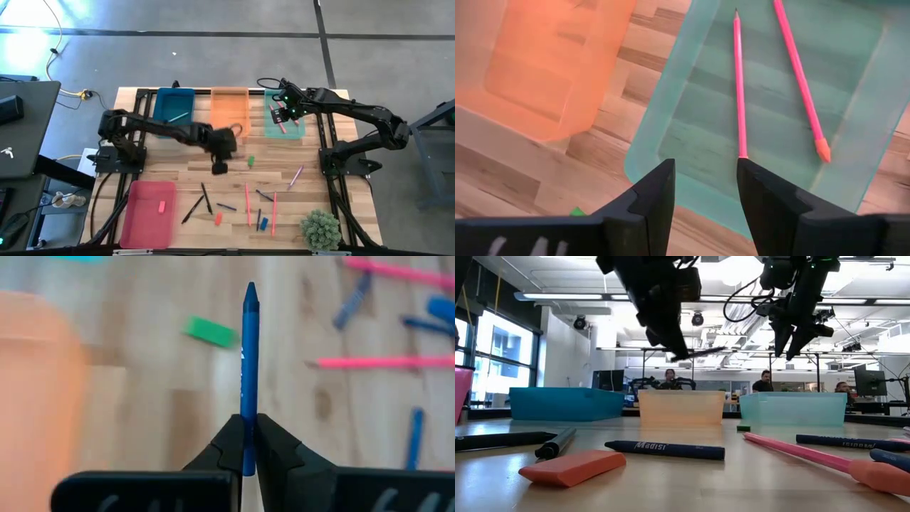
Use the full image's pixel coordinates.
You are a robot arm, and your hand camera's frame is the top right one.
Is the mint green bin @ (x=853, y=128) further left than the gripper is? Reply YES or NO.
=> NO.
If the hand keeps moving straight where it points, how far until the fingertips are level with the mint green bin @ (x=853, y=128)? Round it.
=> Approx. 13 centimetres.
